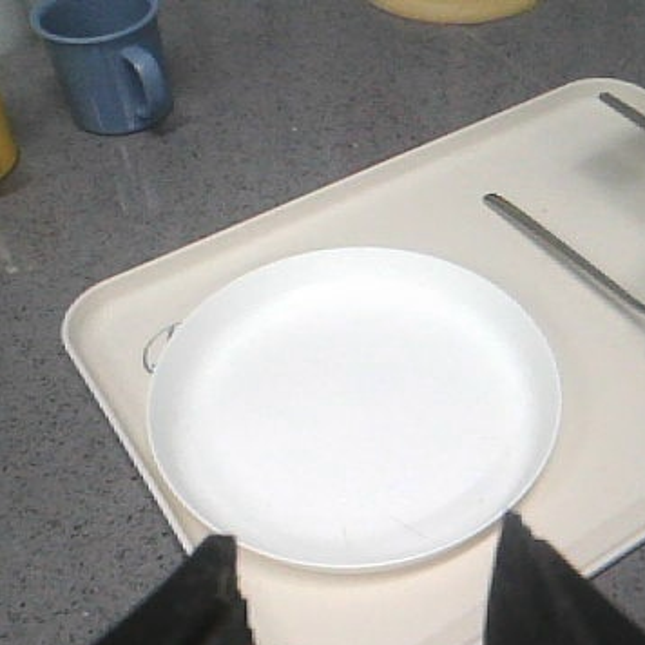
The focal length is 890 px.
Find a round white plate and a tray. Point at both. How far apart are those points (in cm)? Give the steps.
Round white plate: at (357, 399), depth: about 41.2 cm
Tray: at (348, 644), depth: about 33.9 cm
Difference across the image: about 9.3 cm
Depth difference = 41.2 - 33.9 = 7.3 cm
Distance = sqrt(difference across the image^2 + depth difference^2) = sqrt(9.3^2 + 7.3^2) = 11.8 cm
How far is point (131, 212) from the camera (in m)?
0.516
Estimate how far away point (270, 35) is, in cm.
64.2
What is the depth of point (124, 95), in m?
0.543
